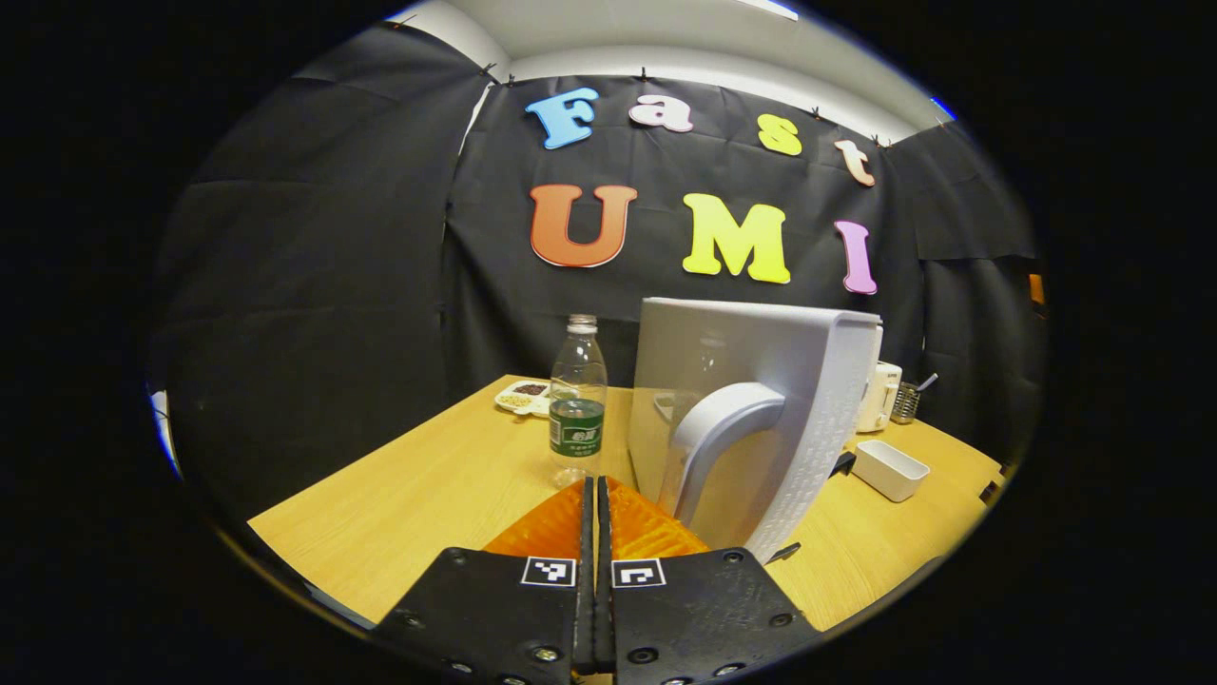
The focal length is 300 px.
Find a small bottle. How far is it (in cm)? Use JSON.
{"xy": [581, 377], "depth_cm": 29.5}
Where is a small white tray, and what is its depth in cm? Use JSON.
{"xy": [517, 402], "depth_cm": 52.9}
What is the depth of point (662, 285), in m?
0.805
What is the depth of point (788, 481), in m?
0.097
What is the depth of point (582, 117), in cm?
73.7
